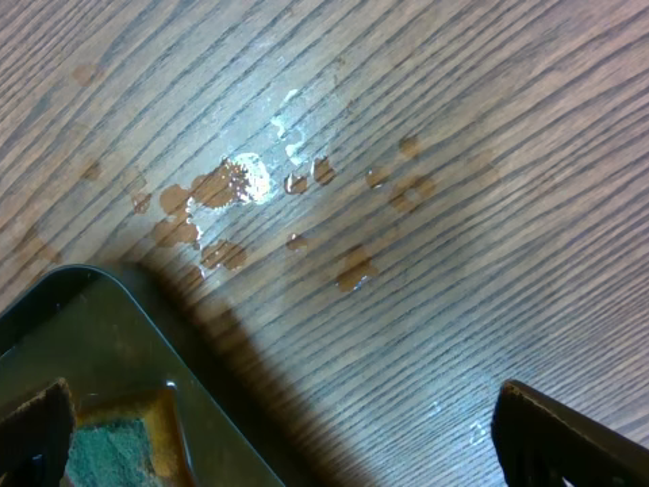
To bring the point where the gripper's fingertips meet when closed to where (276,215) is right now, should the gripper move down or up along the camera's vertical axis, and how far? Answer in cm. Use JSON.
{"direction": "up", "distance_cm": 4.7}

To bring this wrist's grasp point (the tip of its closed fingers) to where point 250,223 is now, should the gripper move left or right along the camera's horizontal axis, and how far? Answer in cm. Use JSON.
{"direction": "left", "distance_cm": 2.5}

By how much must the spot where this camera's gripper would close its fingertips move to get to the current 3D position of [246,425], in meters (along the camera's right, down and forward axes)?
(-0.026, 0.049, 0.104)

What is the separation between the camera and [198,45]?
7.53 inches

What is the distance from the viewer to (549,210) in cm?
20.4

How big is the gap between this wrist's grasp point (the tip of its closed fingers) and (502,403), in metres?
0.05

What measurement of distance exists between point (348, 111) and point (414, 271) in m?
0.08

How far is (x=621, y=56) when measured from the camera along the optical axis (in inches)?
7.68

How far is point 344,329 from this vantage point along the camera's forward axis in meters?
0.21

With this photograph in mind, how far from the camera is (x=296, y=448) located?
0.22 meters

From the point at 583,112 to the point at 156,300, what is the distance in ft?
0.66

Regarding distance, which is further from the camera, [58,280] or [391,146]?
[391,146]

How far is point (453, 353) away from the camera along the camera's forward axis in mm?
215

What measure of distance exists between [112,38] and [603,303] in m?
0.25

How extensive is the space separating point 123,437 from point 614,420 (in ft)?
0.75

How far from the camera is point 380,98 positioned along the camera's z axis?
0.643 ft

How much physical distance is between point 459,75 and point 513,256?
8.4 centimetres

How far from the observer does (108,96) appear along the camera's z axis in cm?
19.4

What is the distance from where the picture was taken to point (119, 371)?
21.2 cm

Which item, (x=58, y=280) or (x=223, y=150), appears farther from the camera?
(x=223, y=150)

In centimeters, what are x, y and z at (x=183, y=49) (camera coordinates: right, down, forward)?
(-6.4, -8.8, 19.1)

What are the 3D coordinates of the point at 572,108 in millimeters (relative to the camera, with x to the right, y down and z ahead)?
(106, -58, 198)

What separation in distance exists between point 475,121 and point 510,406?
0.14 m

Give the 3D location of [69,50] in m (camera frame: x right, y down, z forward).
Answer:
(-0.118, -0.089, 0.190)
